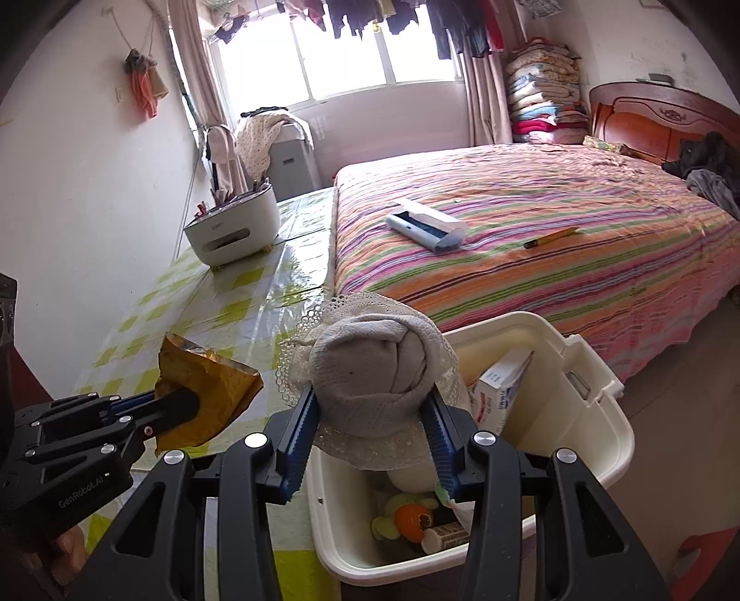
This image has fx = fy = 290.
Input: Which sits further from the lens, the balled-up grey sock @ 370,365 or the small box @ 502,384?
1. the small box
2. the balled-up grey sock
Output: 1.
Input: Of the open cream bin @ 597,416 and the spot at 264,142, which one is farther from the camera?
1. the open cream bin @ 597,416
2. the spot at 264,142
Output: 2.
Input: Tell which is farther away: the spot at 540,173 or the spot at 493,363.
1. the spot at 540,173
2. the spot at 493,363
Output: 1.
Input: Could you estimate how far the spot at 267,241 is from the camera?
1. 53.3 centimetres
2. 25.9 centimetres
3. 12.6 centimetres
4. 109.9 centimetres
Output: 1.
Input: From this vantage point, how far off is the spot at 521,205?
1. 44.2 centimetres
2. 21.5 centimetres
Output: 1.
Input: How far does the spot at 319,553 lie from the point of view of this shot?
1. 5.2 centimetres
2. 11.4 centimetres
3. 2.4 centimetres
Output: 2.
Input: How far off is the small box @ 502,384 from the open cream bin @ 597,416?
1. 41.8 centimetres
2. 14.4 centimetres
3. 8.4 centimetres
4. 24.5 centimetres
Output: 3.
